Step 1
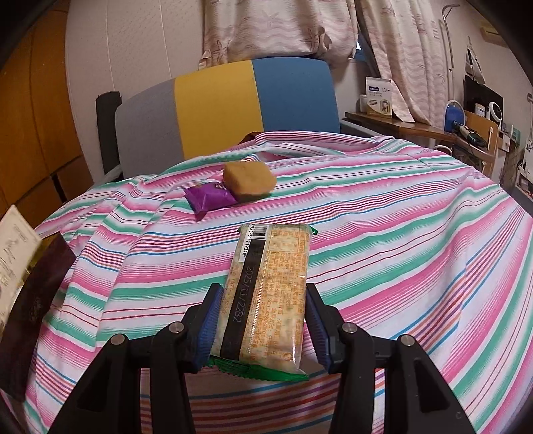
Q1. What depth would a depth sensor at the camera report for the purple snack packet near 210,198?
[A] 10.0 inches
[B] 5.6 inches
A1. A

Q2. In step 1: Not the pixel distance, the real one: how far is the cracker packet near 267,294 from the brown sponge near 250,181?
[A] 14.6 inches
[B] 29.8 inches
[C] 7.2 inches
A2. C

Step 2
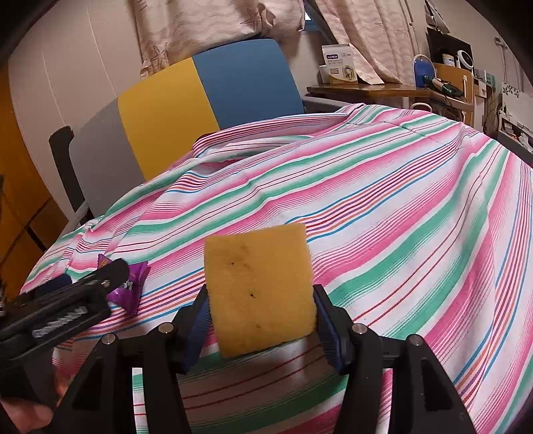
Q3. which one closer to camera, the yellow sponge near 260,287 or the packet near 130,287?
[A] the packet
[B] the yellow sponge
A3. B

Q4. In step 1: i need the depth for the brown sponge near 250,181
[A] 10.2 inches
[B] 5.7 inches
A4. A

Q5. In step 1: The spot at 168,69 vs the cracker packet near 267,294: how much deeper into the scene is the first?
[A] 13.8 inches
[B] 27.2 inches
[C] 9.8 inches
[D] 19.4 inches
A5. B

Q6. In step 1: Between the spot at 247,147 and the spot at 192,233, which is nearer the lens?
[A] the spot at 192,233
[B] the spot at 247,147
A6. A

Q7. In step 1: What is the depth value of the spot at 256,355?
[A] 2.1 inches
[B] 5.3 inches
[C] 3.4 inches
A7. C

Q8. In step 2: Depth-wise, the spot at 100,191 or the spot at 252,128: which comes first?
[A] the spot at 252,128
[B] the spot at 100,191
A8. A

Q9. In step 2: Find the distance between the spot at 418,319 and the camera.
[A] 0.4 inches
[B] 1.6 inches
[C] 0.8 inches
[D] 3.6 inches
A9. D

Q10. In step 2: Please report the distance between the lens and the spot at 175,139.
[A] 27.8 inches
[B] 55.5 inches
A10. A

